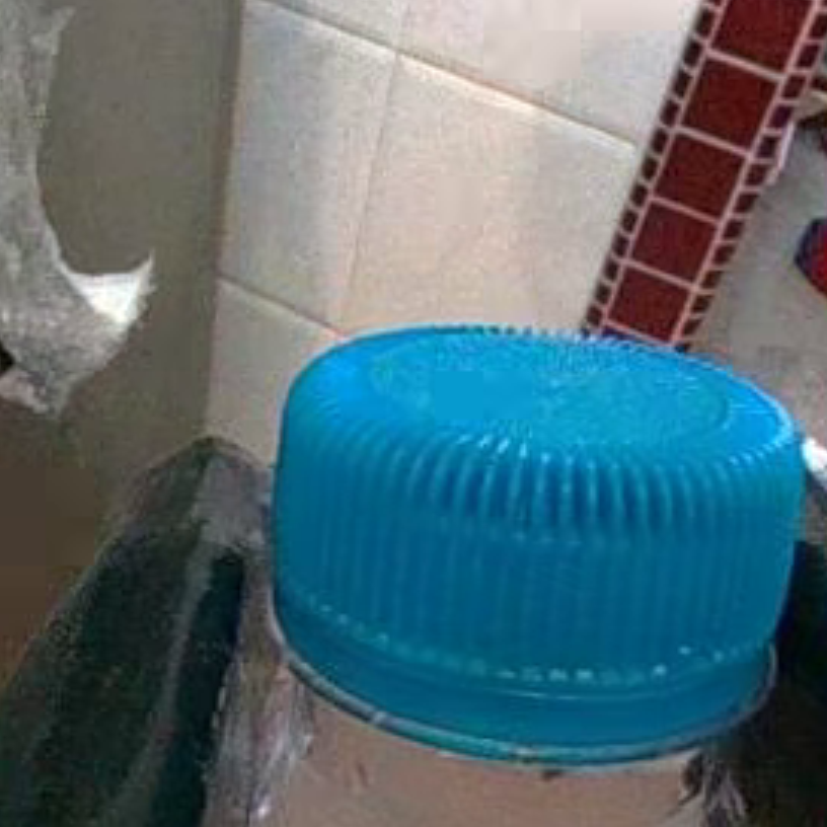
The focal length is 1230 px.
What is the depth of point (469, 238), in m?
0.82
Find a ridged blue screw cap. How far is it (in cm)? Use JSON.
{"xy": [530, 527], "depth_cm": 6.0}
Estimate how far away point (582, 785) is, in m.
0.07
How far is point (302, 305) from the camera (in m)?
0.91
